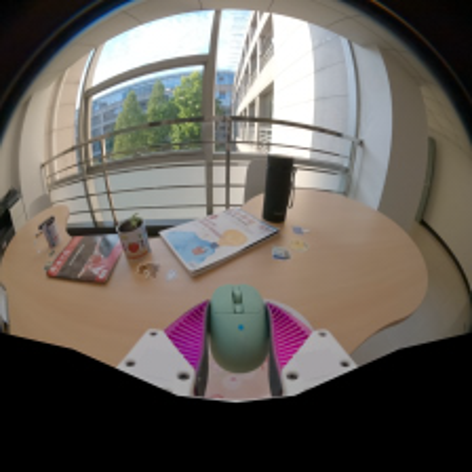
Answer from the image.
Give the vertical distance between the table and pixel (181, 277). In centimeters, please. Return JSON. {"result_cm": 0.0}
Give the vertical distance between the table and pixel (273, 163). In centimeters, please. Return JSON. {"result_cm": 18.7}
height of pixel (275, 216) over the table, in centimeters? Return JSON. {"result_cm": 2.2}
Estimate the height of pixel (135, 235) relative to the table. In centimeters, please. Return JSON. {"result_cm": 7.1}
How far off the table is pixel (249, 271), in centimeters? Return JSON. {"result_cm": 0.0}
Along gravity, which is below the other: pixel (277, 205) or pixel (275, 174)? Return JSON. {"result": "pixel (277, 205)"}
